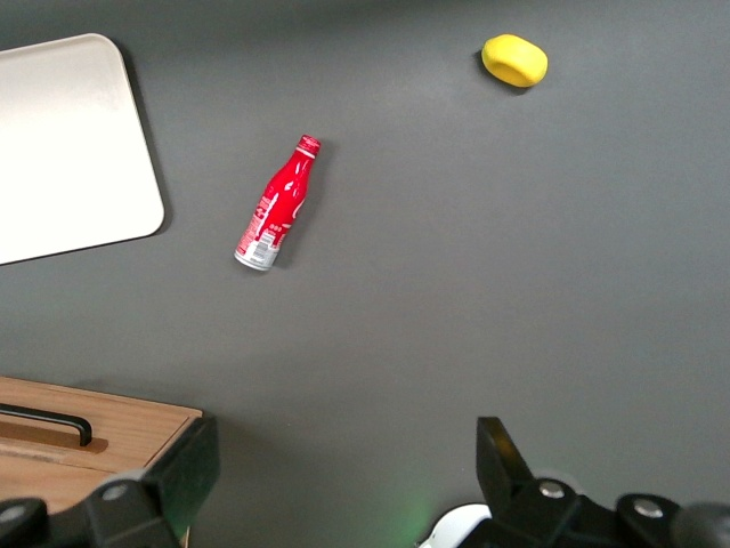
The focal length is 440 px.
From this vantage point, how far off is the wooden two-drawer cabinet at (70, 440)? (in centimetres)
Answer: Around 54.0 centimetres.
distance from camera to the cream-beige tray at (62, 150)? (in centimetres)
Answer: Around 60.4 centimetres.
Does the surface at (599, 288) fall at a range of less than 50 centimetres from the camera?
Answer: No.
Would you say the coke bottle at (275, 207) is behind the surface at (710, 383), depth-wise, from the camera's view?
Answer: No.
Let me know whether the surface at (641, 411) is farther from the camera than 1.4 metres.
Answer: No.
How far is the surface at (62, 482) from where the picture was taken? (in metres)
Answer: Around 0.479 metres.
